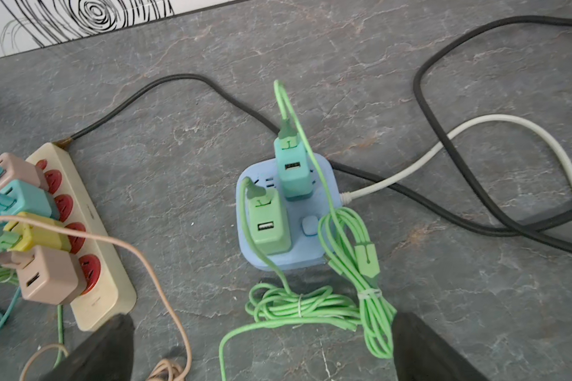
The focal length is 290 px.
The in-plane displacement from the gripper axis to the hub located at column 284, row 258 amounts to 0.7 inches right and 3.6 inches down.
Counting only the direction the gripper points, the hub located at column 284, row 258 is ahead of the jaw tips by 5.0 inches.
